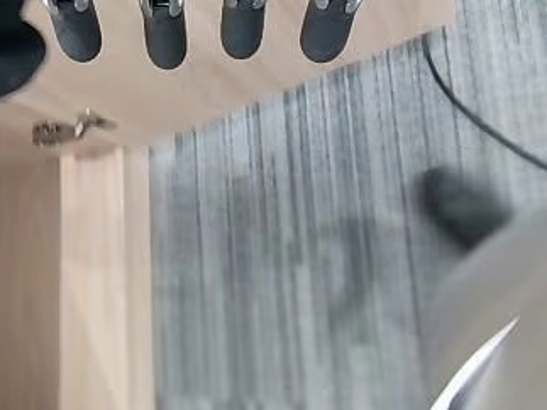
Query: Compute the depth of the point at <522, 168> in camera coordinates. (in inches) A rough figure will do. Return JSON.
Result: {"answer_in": 26}
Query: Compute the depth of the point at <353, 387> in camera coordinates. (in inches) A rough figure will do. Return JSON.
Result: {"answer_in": 26}
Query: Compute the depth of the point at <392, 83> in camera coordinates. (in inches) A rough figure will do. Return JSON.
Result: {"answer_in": 28}
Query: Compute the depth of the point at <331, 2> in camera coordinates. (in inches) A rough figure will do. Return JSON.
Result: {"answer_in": 6}
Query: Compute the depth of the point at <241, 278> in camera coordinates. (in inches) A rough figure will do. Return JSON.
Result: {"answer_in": 28}
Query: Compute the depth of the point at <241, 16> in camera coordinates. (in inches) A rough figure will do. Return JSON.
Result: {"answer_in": 7}
